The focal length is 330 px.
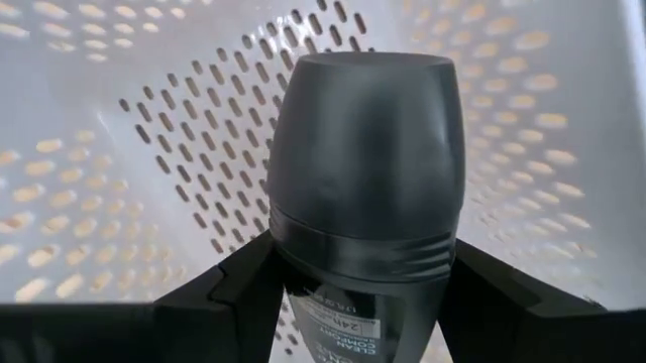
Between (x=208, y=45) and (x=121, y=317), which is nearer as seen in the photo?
(x=121, y=317)

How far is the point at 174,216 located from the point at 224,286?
8.9 centimetres

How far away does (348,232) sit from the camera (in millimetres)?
69

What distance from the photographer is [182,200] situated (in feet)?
0.462

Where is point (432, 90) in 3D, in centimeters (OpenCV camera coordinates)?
(2.2, -1.9, 6.5)

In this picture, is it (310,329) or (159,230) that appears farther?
(159,230)

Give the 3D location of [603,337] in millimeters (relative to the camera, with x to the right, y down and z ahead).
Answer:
(37, 20, 43)

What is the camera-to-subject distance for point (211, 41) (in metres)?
0.127

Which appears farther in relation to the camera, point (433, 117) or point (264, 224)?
point (264, 224)

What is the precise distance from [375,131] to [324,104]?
0.040 feet

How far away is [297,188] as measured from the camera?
7.4 centimetres

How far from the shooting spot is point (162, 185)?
0.453 feet

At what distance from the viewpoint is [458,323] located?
0.261ft

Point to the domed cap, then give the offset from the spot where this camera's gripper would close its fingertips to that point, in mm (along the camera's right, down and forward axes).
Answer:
(369, 161), offset (-1, -23, -43)

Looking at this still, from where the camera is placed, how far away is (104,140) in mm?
130

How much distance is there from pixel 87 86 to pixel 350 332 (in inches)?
5.14

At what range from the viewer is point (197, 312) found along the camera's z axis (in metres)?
0.047

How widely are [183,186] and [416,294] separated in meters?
0.106
